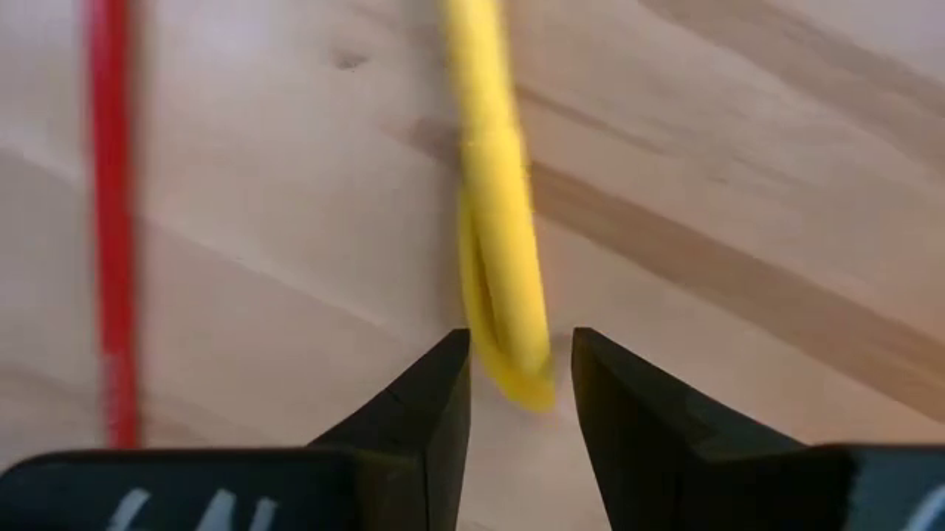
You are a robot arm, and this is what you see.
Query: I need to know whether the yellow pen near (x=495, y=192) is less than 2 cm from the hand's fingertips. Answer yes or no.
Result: no
